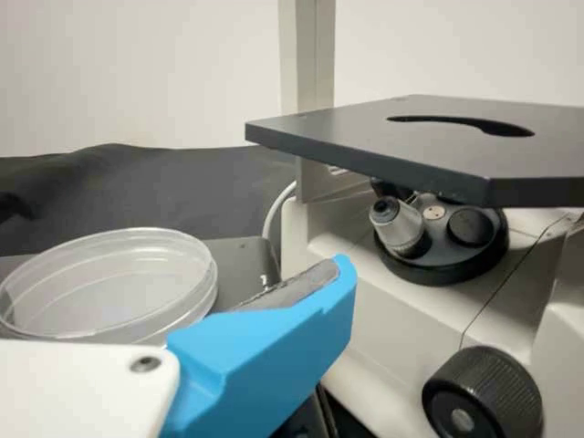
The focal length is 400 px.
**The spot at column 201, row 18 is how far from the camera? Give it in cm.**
Approximately 89 cm

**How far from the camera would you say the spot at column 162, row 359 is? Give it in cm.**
Approximately 7 cm

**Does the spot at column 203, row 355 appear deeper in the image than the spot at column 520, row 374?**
No

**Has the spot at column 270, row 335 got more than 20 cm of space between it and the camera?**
No

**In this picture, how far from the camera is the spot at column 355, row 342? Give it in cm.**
Approximately 28 cm

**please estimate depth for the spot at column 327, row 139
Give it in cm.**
Approximately 21 cm

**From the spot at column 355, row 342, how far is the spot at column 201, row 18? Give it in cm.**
Approximately 84 cm

